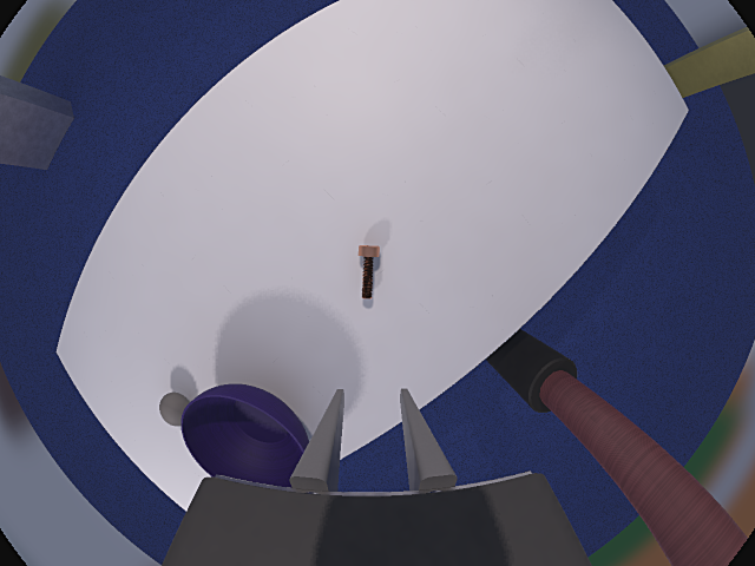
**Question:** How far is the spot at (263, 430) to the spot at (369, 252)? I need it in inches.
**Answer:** 11

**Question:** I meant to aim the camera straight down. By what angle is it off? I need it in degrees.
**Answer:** 8

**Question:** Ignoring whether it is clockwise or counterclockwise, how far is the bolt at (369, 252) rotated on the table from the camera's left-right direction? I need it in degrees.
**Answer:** 87

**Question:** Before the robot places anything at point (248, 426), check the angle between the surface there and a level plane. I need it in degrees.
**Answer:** 1

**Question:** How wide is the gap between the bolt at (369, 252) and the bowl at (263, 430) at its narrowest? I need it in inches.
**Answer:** 6

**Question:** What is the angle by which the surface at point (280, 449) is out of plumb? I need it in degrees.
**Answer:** 48

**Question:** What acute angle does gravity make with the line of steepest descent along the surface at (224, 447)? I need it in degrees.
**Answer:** 32

